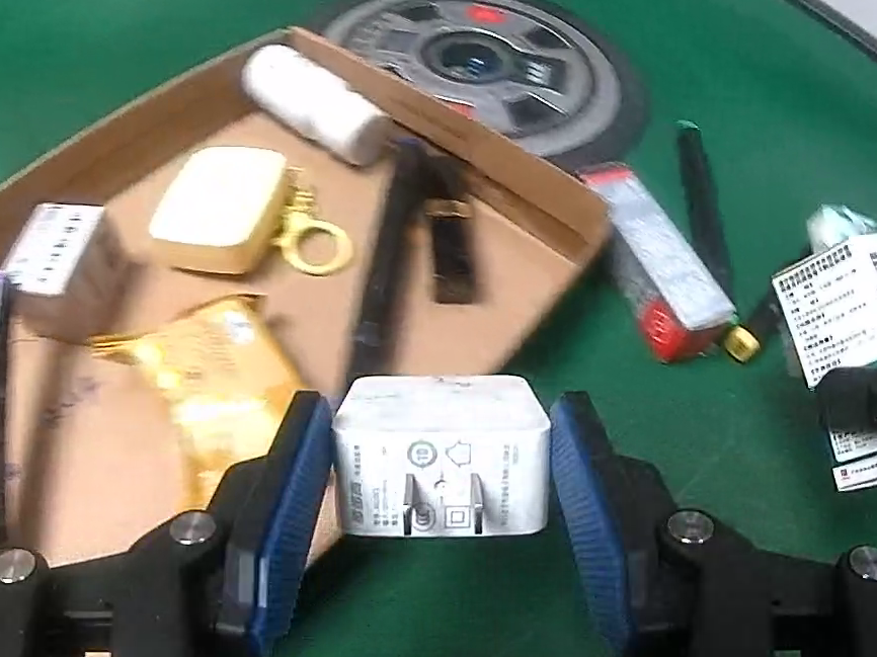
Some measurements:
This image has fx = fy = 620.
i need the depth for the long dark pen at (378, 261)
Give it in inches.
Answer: 9.8 inches
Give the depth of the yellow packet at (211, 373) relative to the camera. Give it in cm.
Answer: 19.0 centimetres
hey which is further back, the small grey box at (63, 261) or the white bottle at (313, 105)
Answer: the white bottle
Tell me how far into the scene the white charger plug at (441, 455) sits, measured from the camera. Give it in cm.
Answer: 10.6 centimetres
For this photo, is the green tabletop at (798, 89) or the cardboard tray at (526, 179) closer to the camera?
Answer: the cardboard tray
